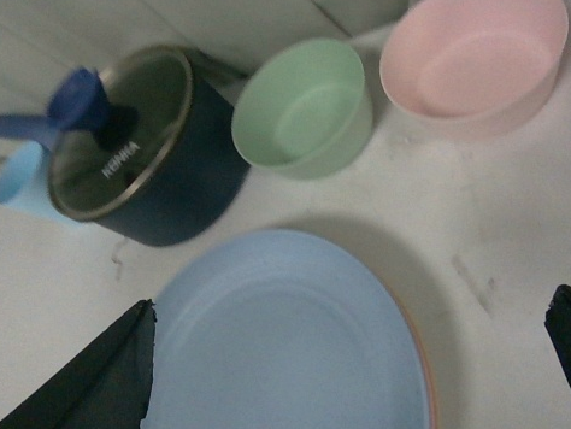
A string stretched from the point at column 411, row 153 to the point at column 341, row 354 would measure 149 millimetres.
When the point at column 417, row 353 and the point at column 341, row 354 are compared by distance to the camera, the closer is the point at column 417, row 353.
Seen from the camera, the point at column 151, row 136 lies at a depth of 373 millimetres.
